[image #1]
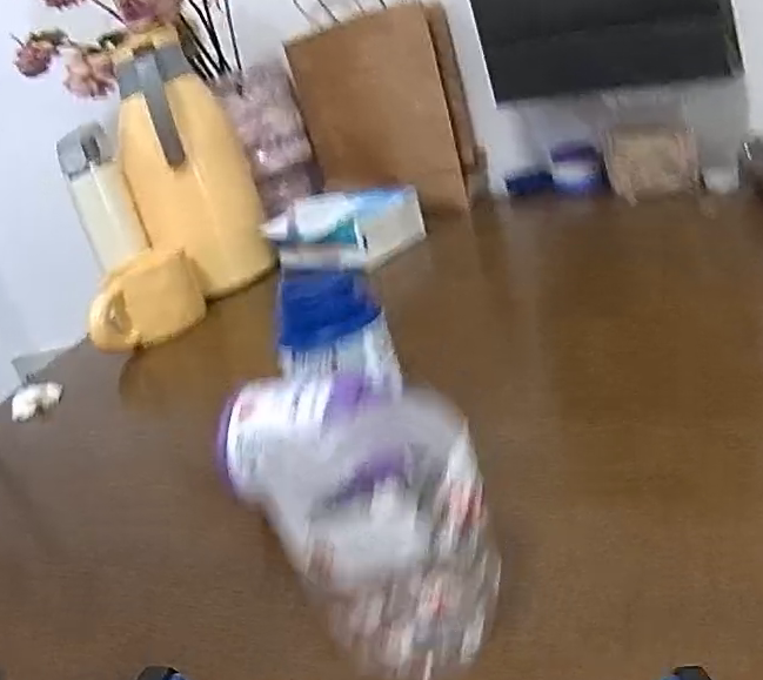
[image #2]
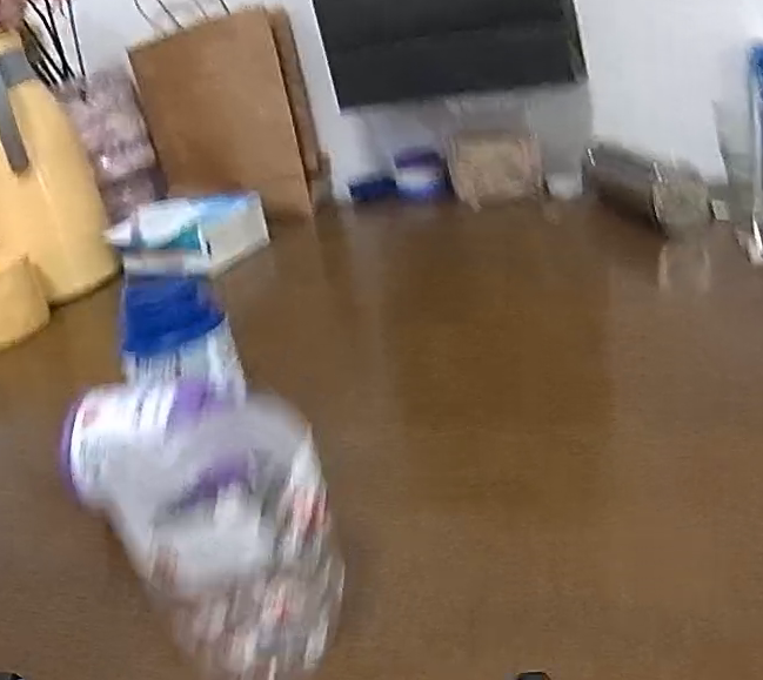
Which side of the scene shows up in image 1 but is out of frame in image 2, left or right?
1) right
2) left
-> 2
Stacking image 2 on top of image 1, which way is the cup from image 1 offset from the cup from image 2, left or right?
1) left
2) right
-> 2
